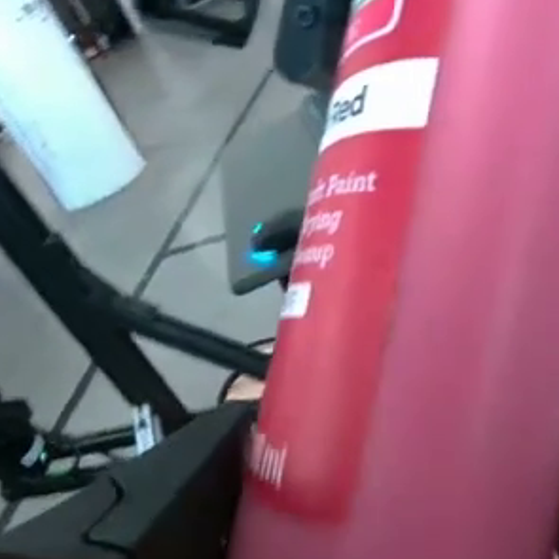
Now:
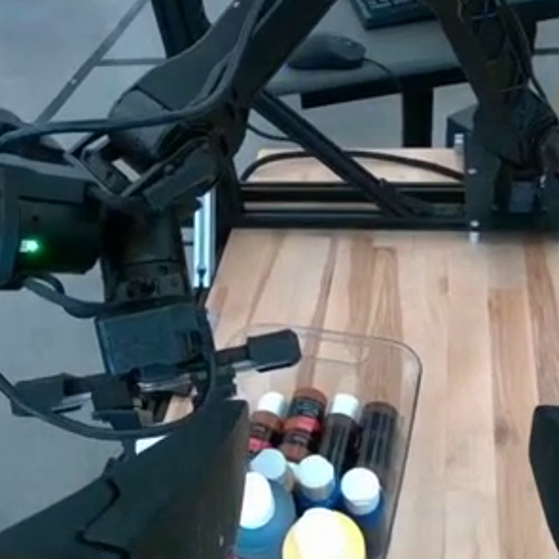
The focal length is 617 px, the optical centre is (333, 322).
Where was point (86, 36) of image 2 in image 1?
[154, 233]
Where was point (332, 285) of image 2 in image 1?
hidden
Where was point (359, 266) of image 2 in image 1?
hidden
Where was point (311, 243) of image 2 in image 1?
hidden
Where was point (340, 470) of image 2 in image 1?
out of view
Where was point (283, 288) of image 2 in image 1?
hidden
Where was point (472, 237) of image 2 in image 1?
hidden
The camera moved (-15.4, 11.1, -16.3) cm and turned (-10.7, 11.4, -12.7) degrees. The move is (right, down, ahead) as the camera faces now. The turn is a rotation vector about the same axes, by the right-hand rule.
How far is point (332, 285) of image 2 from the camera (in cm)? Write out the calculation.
Match in image 1: hidden, so can't triangulate
Estimated depth: about 71.9 cm
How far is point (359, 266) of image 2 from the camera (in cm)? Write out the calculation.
Match in image 1: hidden, so can't triangulate
Estimated depth: about 73.5 cm
